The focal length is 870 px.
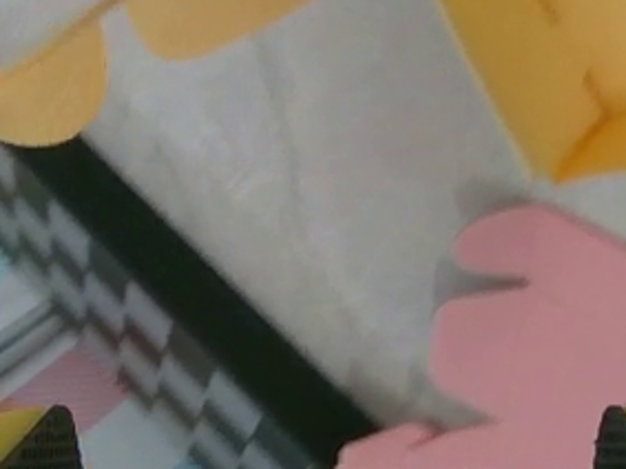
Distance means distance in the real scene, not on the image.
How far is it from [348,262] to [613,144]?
20.1 centimetres

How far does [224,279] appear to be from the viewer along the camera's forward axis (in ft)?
1.815

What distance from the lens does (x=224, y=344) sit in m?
0.536

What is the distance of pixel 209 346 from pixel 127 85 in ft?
0.536

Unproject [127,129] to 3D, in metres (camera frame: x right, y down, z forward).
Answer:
(-0.115, -0.065, 0.537)

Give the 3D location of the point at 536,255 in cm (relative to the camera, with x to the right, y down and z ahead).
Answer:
(8.9, 0.8, 34.8)

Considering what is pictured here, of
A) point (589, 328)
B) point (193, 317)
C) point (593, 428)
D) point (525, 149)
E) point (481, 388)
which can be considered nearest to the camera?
point (525, 149)

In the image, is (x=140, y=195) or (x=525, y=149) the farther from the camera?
(x=140, y=195)

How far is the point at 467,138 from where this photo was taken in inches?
13.45

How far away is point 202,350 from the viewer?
539mm

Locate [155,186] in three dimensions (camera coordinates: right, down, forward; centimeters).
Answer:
(-9.9, -3.1, 55.4)

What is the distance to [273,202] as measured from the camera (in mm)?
468

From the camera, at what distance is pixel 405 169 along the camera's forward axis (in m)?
0.379

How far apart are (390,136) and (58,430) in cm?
29.6

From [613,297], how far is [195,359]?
292mm

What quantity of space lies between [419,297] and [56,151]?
284 millimetres

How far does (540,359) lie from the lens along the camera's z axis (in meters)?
0.380

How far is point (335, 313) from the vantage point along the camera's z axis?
0.489 m

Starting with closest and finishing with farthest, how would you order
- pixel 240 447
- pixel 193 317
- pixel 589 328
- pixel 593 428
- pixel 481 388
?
pixel 589 328, pixel 593 428, pixel 481 388, pixel 193 317, pixel 240 447

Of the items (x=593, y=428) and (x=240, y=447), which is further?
(x=240, y=447)

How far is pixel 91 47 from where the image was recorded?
0.183m

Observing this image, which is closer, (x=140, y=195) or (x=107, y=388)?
(x=140, y=195)

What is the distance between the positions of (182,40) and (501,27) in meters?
0.102
